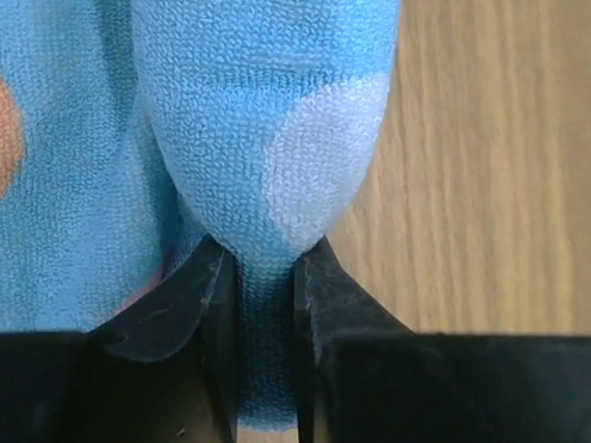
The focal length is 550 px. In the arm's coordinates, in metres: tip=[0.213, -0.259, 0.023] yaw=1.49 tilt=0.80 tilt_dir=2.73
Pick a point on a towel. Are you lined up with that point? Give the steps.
Towel: pixel (97, 73)
Going straight down, the gripper lands at: (258, 220)
Error right in the image ≈ -0.043 m
Error up in the image ≈ 0.043 m
Image right, in the arm's axes = (cos(yaw), sin(yaw)) = (cos(1.49), sin(1.49)) = (0.081, 0.997)
Image up, in the arm's axes = (-sin(yaw), cos(yaw)) = (-0.997, 0.081)
Move = error right × image right + error up × image up = -0.043 × (0.081, 0.997) + 0.043 × (-0.997, 0.081) = (-0.046, -0.039) m
New position = tip + move = (0.213, -0.259) + (-0.046, -0.039) = (0.167, -0.298) m
Length of the move = √((-0.046)² + (-0.039)²) = 0.060 m
Lined up (within 0.02 m)? 0.060 ≥ 0.02, so no
